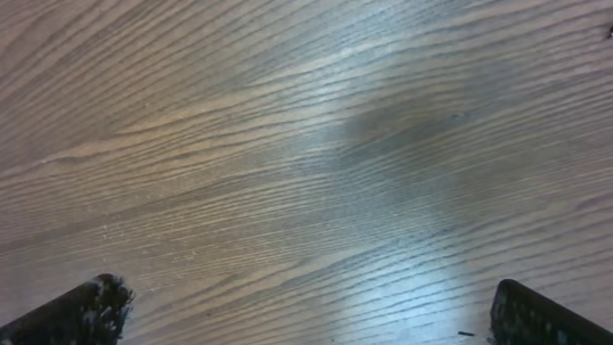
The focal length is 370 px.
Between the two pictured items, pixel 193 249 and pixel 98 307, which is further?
pixel 193 249

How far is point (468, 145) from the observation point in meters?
0.28

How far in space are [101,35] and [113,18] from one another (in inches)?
0.76

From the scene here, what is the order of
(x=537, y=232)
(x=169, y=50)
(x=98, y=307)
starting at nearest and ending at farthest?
(x=98, y=307) → (x=537, y=232) → (x=169, y=50)

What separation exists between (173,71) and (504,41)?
0.26 metres

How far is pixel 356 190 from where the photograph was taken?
0.31 meters

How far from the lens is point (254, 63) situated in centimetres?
30.2

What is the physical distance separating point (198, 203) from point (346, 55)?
0.19m

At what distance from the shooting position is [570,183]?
27.5 centimetres

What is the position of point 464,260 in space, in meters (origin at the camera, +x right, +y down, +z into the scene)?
(0.133, 0.074, 0.309)

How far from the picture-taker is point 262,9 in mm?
289

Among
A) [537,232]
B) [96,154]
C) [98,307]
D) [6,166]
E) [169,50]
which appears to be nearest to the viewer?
[98,307]

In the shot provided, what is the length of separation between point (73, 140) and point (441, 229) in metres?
0.35

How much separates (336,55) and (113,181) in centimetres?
24.6

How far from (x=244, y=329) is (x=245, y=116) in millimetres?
214

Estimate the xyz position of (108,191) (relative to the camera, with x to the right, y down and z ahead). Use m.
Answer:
(-0.194, 0.019, 0.366)

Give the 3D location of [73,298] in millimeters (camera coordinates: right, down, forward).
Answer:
(-49, 27, 79)

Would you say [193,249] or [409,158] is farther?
[193,249]

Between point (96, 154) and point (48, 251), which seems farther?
point (48, 251)

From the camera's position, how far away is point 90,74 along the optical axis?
0.34 m

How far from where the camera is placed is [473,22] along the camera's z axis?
26.0 cm

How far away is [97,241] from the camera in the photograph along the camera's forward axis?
38.6 cm

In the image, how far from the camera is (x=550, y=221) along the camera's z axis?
11.24 inches
